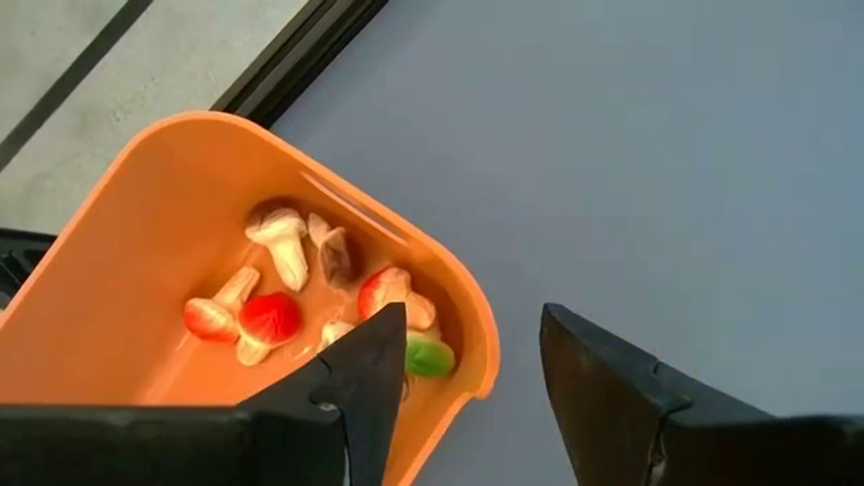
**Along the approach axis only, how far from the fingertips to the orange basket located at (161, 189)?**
62 millimeters

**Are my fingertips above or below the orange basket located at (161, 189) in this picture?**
below

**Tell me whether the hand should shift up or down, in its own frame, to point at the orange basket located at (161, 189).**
up

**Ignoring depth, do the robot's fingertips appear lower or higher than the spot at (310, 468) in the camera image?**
higher

